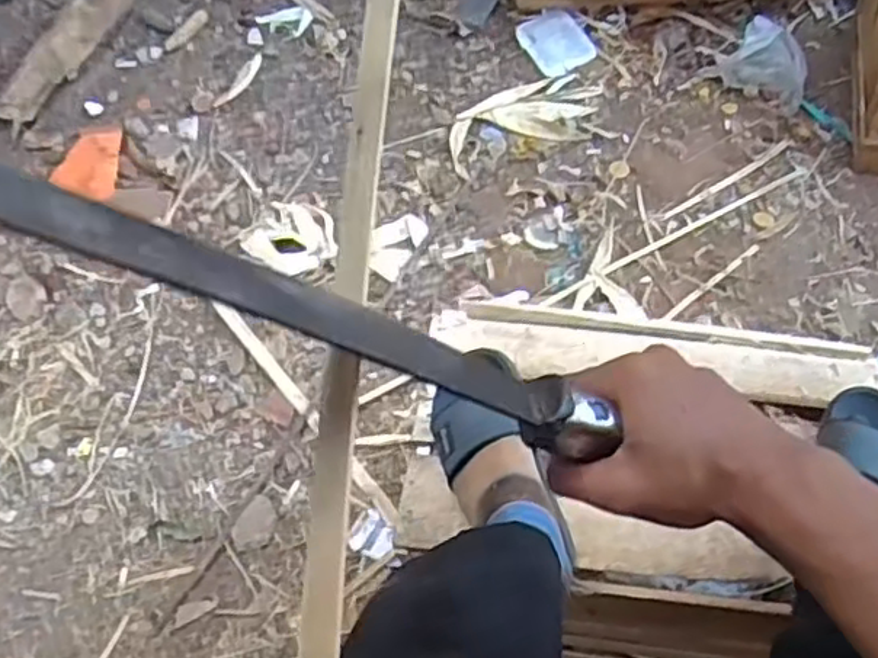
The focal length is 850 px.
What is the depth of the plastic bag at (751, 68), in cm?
168.9
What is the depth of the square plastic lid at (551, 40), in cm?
180.0
